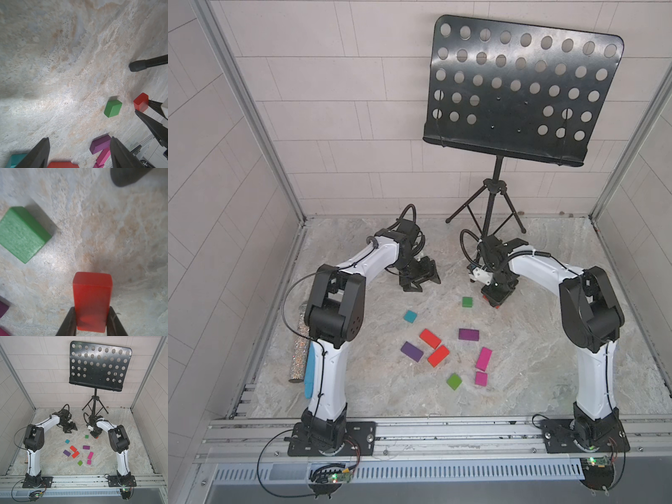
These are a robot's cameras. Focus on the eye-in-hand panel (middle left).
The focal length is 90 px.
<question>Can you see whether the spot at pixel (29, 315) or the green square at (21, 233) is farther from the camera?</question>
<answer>The spot at pixel (29, 315) lies farther out.</answer>
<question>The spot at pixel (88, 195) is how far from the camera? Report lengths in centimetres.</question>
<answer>About 8.0 cm.</answer>
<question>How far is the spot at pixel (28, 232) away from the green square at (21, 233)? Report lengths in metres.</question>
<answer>I get 0.006 m.</answer>
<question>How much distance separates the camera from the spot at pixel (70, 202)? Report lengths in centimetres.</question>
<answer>8.3 cm, roughly.</answer>
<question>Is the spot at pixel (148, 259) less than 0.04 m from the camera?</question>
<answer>No.</answer>
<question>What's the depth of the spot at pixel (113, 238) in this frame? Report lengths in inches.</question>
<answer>I'd say 3.6 in.</answer>
